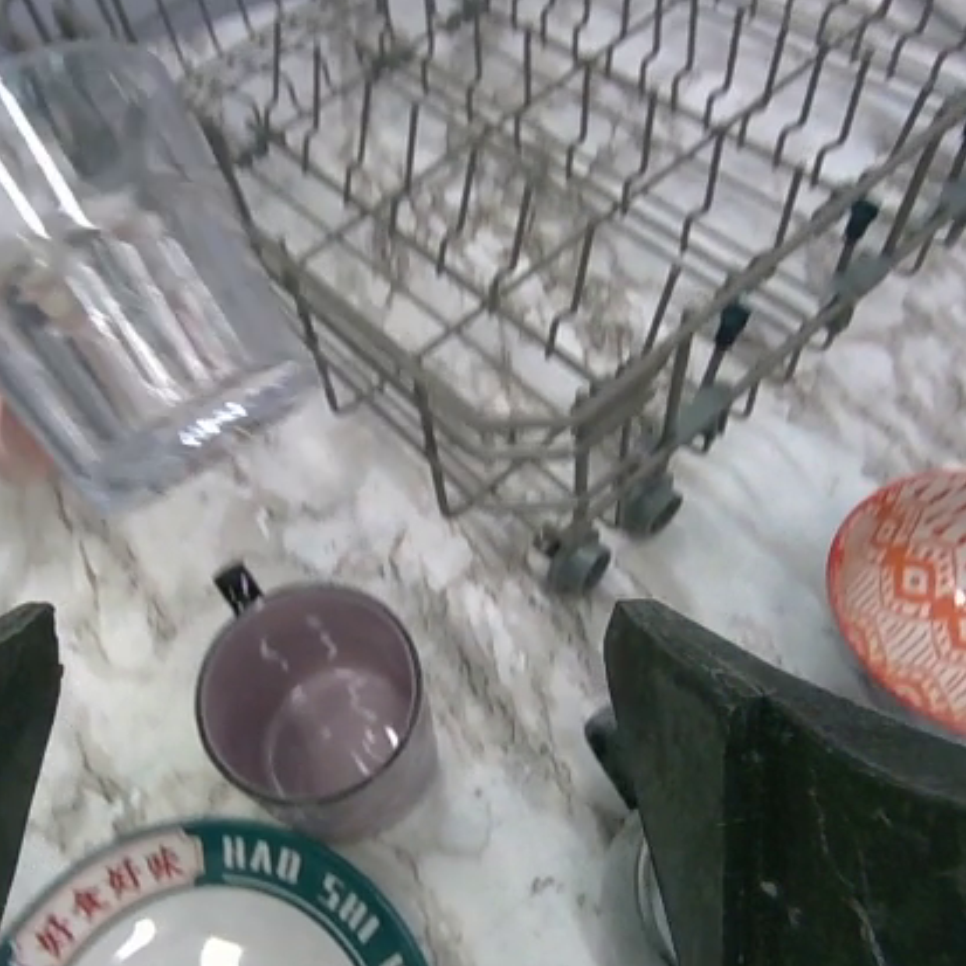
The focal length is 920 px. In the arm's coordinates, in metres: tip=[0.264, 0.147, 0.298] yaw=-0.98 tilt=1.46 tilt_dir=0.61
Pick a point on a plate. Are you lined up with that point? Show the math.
Plate: pixel (197, 939)
Where the gripper would land if it went straight down: (465, 909)
Error right in the image ≈ -0.111 m
Error up in the image ≈ -0.010 m
Image right, in the arm's axes = (cos(yaw), sin(yaw)) = (cos(-0.98), sin(-0.98)) = (0.557, -0.830)
Image up, in the arm's axes = (-sin(yaw), cos(yaw)) = (0.830, 0.557)
Move = error right · image right + error up · image up = -0.111 · (0.557, -0.830) + (-0.010) · (0.830, 0.557) = (-0.070, 0.087) m
Target = tip + move = (0.264, 0.147) + (-0.070, 0.087) = (0.194, 0.234) m
Length of the move = √((-0.070)² + 0.087²) = 0.112 m
Lined up (within 0.02 m)? 0.112 ≥ 0.02, so no
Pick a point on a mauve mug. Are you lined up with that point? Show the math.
Mauve mug: pixel (312, 712)
Where the gripper would land if it went straight down: (465, 909)
Error right in the image ≈ -0.066 m
Error up in the image ≈ 0.088 m
Image right, in the arm's axes = (cos(yaw), sin(yaw)) = (cos(-0.98), sin(-0.98)) = (0.557, -0.830)
Image up, in the arm's axes = (-sin(yaw), cos(yaw)) = (0.830, 0.557)
Move = error right · image right + error up · image up = -0.066 · (0.557, -0.830) + 0.088 · (0.830, 0.557) = (0.036, 0.104) m
Target = tip + move = (0.264, 0.147) + (0.036, 0.104) = (0.300, 0.251) m
Length of the move = √(0.036² + 0.104²) = 0.110 m
Lined up (within 0.02 m)? 0.110 ≥ 0.02, so no
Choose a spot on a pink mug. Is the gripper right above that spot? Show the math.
Pink mug: pixel (10, 452)
Where the gripper would land if it went straight down: (465, 909)
Error right in the image ≈ -0.201 m
Error up in the image ≈ 0.198 m
Image right, in the arm's axes = (cos(yaw), sin(yaw)) = (cos(-0.98), sin(-0.98)) = (0.557, -0.830)
Image up, in the arm's axes = (-sin(yaw), cos(yaw)) = (0.830, 0.557)
Move = error right · image right + error up · image up = -0.201 · (0.557, -0.830) + 0.198 · (0.830, 0.557) = (0.052, 0.277) m
Target = tip + move = (0.264, 0.147) + (0.052, 0.277) = (0.316, 0.424) m
Length of the move = √(0.052² + 0.277²) = 0.282 m
Lined up (within 0.02 m)? 0.282 ≥ 0.02, so no
